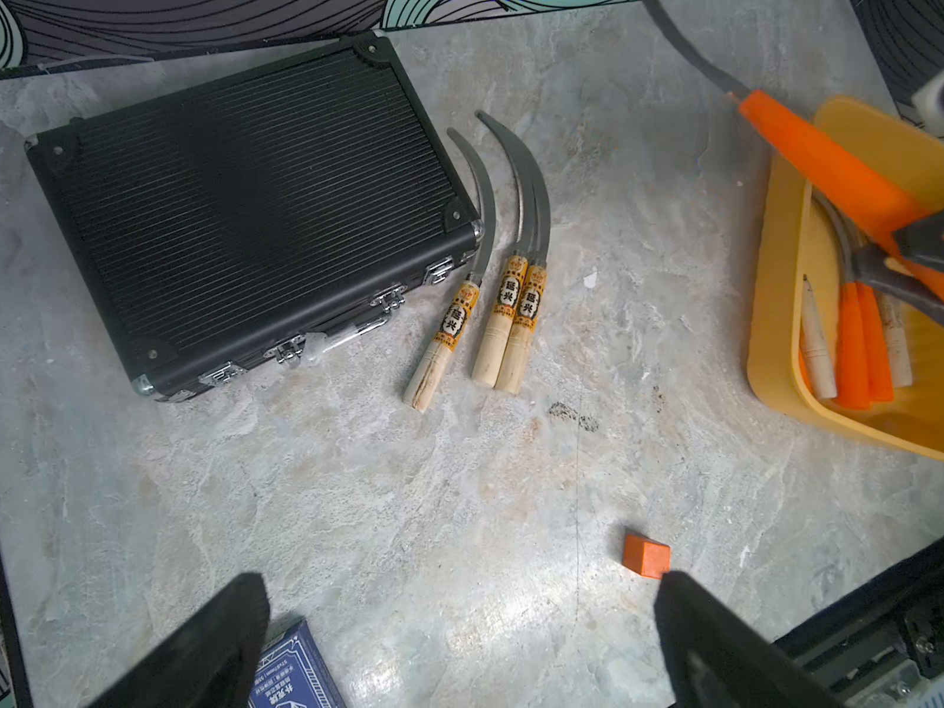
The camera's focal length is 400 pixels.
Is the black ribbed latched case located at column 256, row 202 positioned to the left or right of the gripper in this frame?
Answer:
Left
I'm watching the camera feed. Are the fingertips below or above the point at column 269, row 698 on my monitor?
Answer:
Above
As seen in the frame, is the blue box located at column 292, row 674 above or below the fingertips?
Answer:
Below
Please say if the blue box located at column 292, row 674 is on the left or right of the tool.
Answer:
Left
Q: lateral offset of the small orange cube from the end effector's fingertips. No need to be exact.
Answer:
0.18 m to the right
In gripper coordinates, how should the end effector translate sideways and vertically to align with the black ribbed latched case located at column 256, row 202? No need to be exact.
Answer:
0.16 m to the left / 0.05 m up
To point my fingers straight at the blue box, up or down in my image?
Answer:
Down
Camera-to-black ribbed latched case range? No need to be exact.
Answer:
0.32 m
